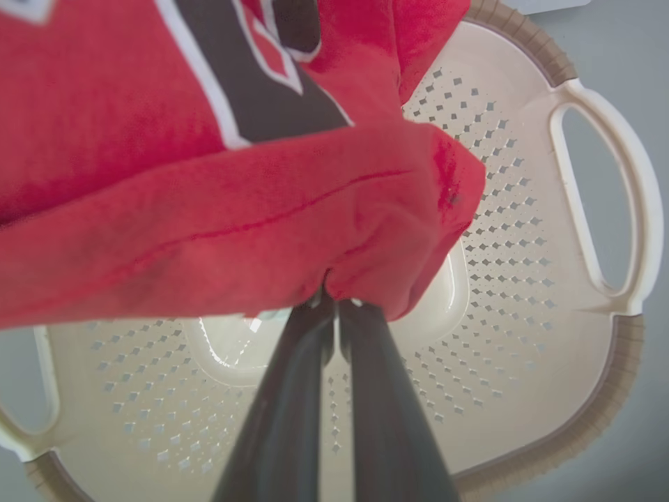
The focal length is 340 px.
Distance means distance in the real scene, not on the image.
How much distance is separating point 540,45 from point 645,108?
0.848 feet

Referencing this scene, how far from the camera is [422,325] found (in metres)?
0.32

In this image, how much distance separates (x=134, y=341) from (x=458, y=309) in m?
0.26

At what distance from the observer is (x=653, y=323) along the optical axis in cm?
32.1

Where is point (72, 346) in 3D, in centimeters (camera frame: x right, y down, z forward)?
(-14.3, 5.2, 18.9)

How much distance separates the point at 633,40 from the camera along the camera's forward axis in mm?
328

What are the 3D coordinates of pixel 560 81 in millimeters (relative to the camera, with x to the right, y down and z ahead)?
(123, -92, 178)

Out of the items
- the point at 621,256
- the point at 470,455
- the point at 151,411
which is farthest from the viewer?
the point at 621,256

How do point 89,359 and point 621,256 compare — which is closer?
point 89,359

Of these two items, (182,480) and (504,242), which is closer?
(182,480)

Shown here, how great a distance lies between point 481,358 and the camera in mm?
257

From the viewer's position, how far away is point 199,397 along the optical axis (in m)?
0.25

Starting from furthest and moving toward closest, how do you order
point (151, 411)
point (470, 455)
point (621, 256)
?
point (621, 256) → point (151, 411) → point (470, 455)

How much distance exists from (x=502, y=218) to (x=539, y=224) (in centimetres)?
3.5

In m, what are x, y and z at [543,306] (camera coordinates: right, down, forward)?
(0.139, 0.037, 0.224)

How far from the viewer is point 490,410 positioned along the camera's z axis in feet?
0.67

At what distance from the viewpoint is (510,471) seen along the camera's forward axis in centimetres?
16.0

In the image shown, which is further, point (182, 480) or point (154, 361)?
point (154, 361)

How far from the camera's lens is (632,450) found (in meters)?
0.32

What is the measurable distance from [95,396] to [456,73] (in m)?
0.29

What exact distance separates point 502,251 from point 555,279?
0.05m

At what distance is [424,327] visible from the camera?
0.32m

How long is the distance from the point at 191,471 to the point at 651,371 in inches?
16.13
